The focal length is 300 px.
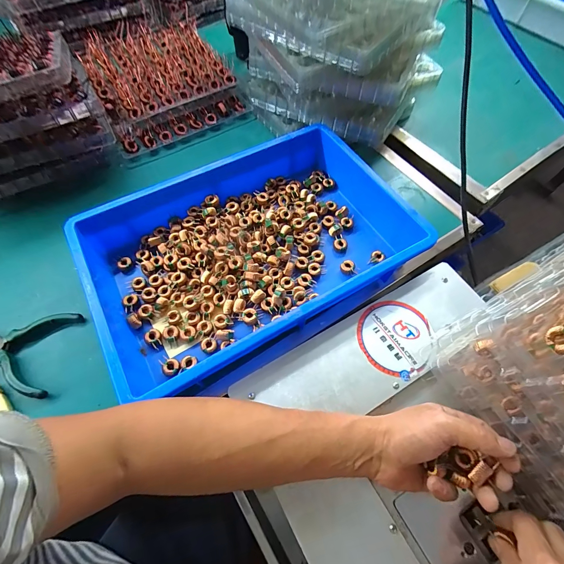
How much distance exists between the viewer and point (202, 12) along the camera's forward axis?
0.760 meters

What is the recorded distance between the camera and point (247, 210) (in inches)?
19.86

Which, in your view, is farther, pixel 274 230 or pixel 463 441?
pixel 274 230

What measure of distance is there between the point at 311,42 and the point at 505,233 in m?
1.569

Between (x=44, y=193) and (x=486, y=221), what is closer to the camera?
(x=44, y=193)

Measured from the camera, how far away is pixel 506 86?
0.689 metres

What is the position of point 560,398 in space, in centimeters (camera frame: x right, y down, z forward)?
(25.0, 10.4, 27.2)

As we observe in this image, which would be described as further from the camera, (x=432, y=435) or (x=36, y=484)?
(x=432, y=435)

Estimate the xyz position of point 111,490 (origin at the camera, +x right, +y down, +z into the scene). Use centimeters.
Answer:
(-14.5, 17.6, 25.7)

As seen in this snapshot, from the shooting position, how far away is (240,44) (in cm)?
69.8

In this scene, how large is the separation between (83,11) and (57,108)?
1.364ft

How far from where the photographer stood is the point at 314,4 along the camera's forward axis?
1.489 feet

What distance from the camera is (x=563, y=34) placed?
752 mm

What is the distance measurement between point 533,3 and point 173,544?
53.43 inches

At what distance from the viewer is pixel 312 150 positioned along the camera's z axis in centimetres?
52.8

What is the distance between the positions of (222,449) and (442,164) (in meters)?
0.691

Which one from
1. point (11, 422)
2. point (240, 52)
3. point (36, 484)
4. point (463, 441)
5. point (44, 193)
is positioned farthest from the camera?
point (240, 52)

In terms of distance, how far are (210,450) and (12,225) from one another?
0.524 m

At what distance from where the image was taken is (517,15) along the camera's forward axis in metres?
0.793

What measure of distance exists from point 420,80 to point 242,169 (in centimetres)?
37.8

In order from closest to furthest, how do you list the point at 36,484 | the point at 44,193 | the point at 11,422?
the point at 36,484, the point at 11,422, the point at 44,193

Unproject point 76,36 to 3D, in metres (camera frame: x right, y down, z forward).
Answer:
(-0.454, -0.542, 0.670)

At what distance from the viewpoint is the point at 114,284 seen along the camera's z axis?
0.451 m
